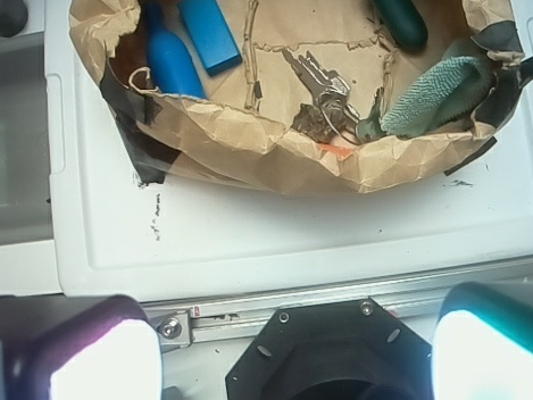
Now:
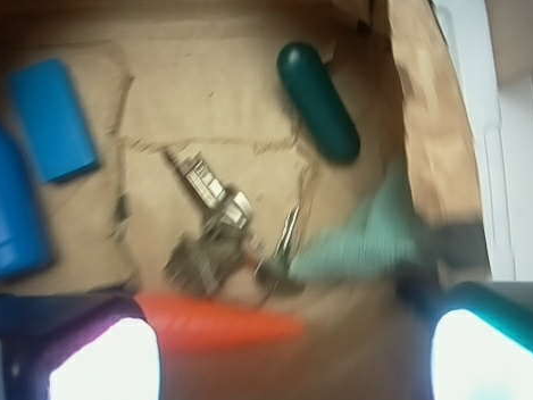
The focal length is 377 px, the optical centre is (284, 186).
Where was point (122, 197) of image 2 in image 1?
[257, 82]
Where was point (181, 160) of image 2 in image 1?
[295, 56]
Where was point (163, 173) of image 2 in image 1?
[284, 65]
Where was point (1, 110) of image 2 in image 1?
[171, 28]
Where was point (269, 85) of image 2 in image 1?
[356, 1]
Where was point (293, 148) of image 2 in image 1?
[377, 44]
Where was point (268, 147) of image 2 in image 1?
[358, 45]
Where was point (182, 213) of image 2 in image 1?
[299, 92]
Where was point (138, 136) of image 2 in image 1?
[264, 42]
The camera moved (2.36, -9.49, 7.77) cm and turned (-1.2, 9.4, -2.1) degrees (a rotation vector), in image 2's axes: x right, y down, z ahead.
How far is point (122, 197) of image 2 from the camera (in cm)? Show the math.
Match in image 1: (257, 82)
Lens distortion: small
Corrected for the turn = (257, 82) rotated by (1.2, -9.4, 2.1) degrees = (197, 69)
Disparity in y = 69 − 197 = -128 px
Pixels from centre = 69 − 186 = -117 px
Depth = (focal length × move down − pixels from centre × move ahead) / disparity = (377 × (-9.49) − (-117) × 7.77) / (-128) = (-3577.73 − (-909.09)) / (-128) = -2668.64 / (-128) = 20.8 cm
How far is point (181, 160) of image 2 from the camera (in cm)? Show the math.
Match in image 1: (295, 56)
Lens distortion: small
Corrected for the turn = (295, 56) rotated by (1.2, -9.4, 2.1) degrees = (238, 45)
Disparity in y = 45 − 160 = -115 px
Pixels from centre = 45 − 186 = -141 px
Depth = (focal length × move down − pixels from centre × move ahead) / disparity = (377 × (-9.49) − (-141) × 7.77) / (-115) = (-3577.73 − (-1095.57)) / (-115) = -2482.16 / (-115) = 21.6 cm
